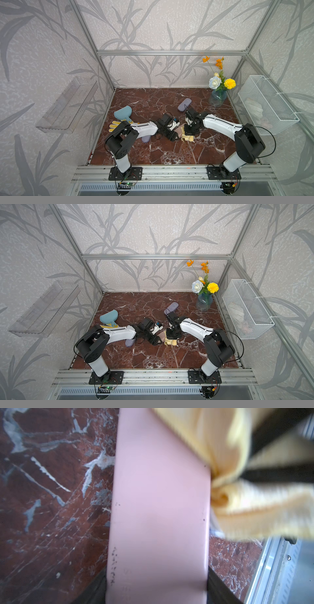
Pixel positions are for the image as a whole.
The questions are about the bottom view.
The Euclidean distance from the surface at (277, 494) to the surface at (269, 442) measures three centimetres.
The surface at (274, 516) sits seven centimetres from the camera.
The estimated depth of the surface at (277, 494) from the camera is seven centimetres.
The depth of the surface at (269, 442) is six centimetres.
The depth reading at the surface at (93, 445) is ten centimetres.
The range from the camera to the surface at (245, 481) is seven centimetres.
